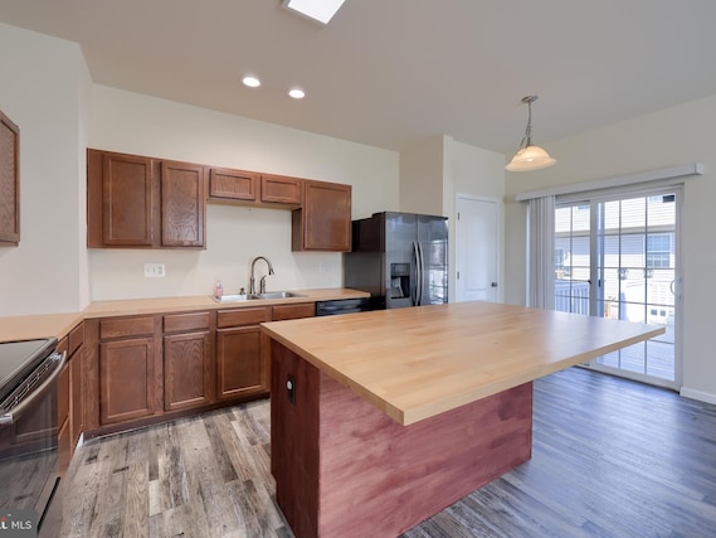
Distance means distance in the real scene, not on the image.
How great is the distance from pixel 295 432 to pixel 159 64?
2813 mm

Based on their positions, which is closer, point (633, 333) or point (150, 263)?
point (633, 333)

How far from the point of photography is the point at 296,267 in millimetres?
3761

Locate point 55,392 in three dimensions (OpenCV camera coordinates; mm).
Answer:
(-1434, 585, 1524)

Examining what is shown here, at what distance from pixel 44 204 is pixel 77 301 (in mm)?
683

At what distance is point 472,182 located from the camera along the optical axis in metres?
4.36

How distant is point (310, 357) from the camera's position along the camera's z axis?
4.07ft

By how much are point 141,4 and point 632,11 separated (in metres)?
2.94

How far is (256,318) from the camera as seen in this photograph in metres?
2.86

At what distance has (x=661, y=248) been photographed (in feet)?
11.3

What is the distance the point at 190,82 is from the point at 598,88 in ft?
11.6

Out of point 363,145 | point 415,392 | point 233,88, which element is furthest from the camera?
point 363,145

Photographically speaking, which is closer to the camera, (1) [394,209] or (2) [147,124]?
(2) [147,124]

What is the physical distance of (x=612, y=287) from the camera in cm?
379

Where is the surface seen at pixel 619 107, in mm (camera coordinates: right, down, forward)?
(2583, -1591, 3266)

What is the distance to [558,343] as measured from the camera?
1.46 meters

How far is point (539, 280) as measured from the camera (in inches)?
168

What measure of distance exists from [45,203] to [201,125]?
5.01ft

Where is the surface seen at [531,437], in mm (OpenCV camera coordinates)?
(1168, 1134, 2217)

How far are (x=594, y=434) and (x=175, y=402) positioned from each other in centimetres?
322

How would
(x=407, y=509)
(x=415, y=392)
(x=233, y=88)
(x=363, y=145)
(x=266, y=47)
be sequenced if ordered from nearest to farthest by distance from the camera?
(x=415, y=392), (x=407, y=509), (x=266, y=47), (x=233, y=88), (x=363, y=145)

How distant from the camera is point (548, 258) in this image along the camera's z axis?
419 centimetres

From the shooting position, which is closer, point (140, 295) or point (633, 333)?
point (633, 333)
